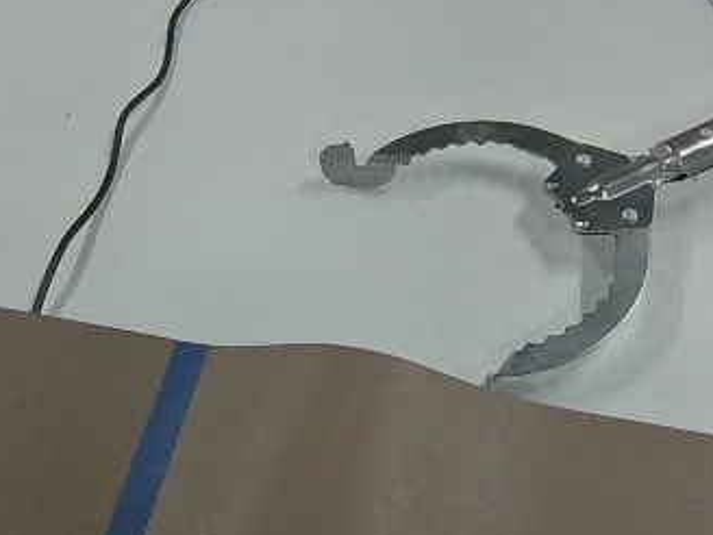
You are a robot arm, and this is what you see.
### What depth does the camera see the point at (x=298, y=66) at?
Estimated at 52.1 cm.

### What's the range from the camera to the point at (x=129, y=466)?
The point at (x=129, y=466) sits about 26.2 cm away.

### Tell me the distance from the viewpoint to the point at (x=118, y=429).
Its depth is about 26.9 cm.

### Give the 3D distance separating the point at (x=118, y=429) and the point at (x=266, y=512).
Approximately 4.7 cm.

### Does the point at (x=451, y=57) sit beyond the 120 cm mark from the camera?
No

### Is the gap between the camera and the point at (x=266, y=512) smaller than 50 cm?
Yes

